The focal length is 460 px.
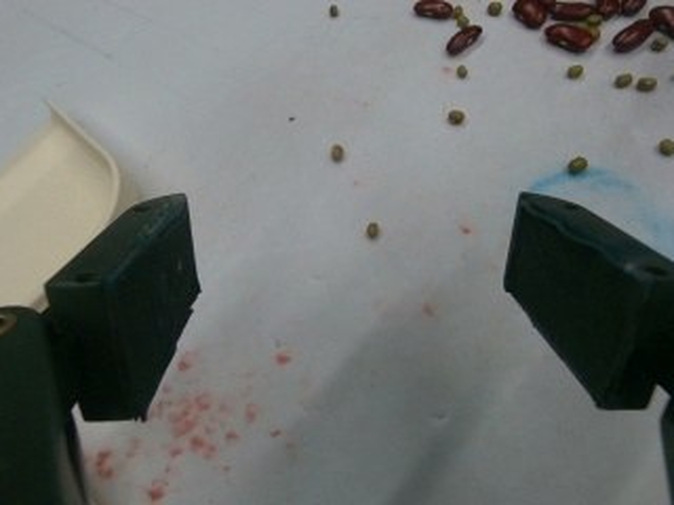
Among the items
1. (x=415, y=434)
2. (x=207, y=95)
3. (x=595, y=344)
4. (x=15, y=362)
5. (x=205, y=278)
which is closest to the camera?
(x=15, y=362)

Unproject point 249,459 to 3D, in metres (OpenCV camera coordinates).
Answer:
(-0.024, 0.057, 0.125)

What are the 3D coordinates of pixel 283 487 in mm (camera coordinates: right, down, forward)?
(-14, 62, 120)

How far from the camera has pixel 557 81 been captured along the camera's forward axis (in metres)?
0.164

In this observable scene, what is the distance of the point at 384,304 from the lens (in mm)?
139

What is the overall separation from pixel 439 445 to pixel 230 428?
0.191 ft

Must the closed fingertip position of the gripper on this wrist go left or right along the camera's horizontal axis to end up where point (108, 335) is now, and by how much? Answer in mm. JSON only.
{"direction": "left", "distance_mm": 40}

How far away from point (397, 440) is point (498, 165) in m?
0.093

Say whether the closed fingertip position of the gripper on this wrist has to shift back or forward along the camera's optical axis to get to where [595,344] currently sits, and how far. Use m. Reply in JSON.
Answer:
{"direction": "back", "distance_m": 0.025}

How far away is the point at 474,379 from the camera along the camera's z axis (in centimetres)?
12.3

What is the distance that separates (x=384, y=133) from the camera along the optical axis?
0.169m

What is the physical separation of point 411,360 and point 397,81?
4.37 inches

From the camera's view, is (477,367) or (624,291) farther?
(477,367)

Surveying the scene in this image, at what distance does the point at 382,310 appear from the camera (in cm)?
13.8

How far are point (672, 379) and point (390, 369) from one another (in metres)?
0.068

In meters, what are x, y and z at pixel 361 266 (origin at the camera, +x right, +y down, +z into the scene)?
(0.008, 0.004, 0.146)

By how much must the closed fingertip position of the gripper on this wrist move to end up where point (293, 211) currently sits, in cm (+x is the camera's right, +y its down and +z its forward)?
(-1.8, -1.0, 5.4)

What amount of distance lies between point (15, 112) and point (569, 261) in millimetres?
262

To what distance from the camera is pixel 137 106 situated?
20.9 centimetres

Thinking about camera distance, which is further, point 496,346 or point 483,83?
point 483,83

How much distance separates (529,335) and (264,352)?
7.6 cm

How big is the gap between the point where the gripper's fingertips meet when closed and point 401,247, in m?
0.042

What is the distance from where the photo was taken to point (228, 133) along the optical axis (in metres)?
0.187

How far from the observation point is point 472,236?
14.3 cm

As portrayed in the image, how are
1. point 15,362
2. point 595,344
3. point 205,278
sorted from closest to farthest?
1. point 15,362
2. point 595,344
3. point 205,278

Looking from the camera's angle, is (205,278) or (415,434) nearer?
(415,434)

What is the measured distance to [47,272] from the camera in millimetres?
171
